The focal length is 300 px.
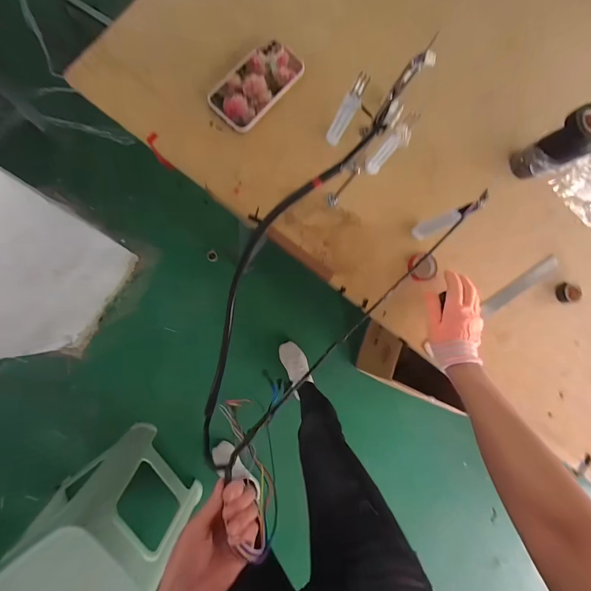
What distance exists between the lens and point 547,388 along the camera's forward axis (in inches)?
22.30

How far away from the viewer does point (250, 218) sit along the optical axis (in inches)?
18.89

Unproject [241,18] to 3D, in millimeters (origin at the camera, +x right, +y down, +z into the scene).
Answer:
(-88, -454, 490)

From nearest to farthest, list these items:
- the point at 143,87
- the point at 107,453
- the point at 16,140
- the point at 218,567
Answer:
the point at 218,567
the point at 143,87
the point at 107,453
the point at 16,140

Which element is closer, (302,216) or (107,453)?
(302,216)

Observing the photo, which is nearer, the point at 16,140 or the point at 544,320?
the point at 544,320

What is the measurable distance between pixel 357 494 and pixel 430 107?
0.758m

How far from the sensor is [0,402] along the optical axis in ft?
3.861

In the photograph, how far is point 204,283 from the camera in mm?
1184

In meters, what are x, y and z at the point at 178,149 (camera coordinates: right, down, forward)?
(-0.180, -0.225, 0.460)

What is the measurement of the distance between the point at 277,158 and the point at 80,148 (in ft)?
3.168

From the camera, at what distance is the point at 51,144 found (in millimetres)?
1072

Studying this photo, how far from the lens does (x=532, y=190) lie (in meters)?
0.550

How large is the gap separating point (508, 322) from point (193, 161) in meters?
0.629

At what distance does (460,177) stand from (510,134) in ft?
0.473

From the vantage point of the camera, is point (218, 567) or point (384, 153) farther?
point (384, 153)

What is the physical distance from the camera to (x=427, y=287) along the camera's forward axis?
0.530 meters

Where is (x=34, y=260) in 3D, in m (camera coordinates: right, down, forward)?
(-0.562, -0.076, 0.644)

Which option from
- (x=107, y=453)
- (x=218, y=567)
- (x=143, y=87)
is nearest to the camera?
(x=218, y=567)

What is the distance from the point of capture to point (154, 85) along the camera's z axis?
454mm

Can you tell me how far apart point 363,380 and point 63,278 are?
105.7 centimetres

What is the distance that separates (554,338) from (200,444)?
1.109m

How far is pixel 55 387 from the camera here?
1.093 m
